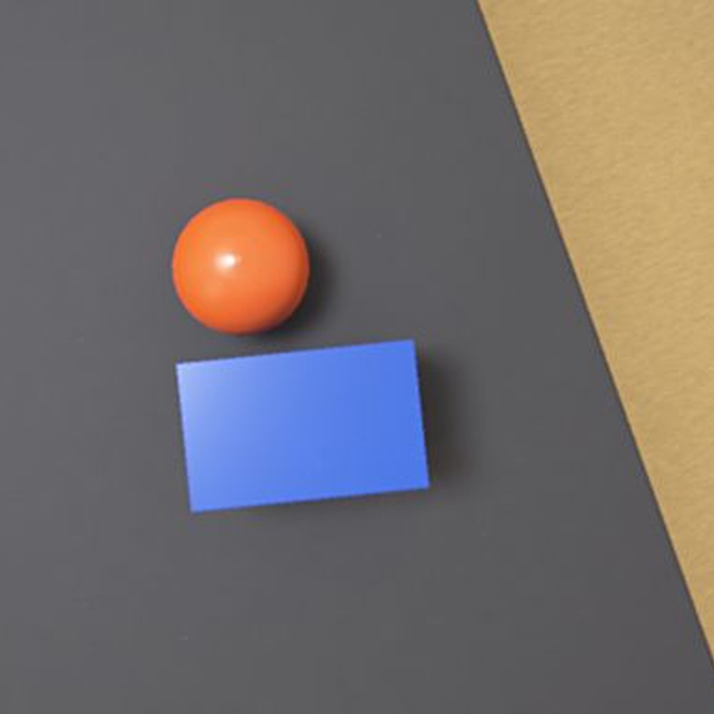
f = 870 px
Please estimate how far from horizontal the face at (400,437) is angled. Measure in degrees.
0°
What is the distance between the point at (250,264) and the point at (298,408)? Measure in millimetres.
71 millimeters
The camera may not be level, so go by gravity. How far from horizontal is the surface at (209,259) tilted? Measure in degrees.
24°
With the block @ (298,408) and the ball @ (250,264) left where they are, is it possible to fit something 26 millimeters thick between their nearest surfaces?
no
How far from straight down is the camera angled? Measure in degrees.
4°
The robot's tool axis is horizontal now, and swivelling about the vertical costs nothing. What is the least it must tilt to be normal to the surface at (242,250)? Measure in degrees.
81°
